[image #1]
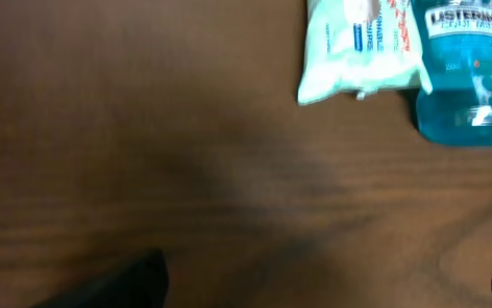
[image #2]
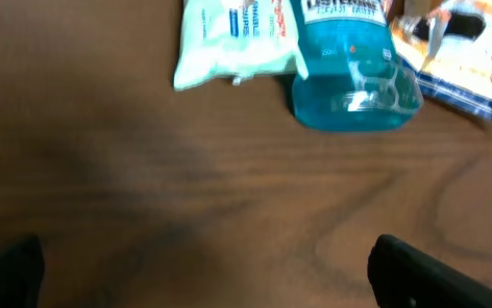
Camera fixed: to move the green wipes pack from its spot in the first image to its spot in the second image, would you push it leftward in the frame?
Yes.
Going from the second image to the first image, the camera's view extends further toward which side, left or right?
Left.
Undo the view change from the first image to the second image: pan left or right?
Left.
